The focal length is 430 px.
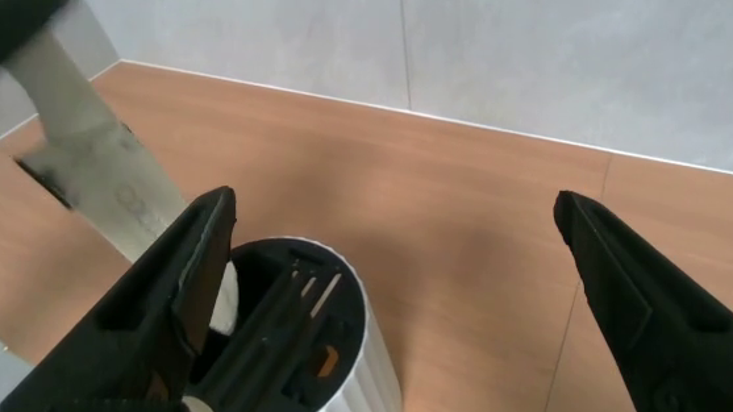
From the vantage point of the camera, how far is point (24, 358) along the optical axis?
53.5 cm

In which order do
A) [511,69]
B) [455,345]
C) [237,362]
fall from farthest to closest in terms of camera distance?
[511,69] > [455,345] > [237,362]

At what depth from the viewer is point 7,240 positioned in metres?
0.71

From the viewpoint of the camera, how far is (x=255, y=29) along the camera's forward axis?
78.6 centimetres

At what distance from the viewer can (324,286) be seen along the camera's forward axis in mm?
295

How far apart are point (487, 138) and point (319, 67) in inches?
12.86

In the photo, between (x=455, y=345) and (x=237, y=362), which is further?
(x=455, y=345)

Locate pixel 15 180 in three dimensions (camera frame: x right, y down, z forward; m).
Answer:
(-0.688, -0.049, 0.836)

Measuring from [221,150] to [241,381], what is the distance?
2.001 ft

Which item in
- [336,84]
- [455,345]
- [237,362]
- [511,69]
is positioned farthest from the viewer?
[336,84]

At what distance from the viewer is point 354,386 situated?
26.0 cm

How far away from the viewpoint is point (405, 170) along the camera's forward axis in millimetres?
684

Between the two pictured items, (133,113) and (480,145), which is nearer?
(480,145)

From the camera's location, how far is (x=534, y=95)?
609 millimetres

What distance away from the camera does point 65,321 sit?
1.856 feet

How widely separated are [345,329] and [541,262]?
34.5 centimetres

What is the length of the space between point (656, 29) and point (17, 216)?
1.01m

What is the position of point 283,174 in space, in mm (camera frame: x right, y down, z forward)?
(-140, -53, 728)

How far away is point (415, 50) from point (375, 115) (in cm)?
14.8

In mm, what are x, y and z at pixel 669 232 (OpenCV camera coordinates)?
(383, 33, 538)

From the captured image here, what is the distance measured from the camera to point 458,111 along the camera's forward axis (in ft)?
2.29

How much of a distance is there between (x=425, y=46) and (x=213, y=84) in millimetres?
513

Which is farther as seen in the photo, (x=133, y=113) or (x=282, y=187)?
(x=133, y=113)
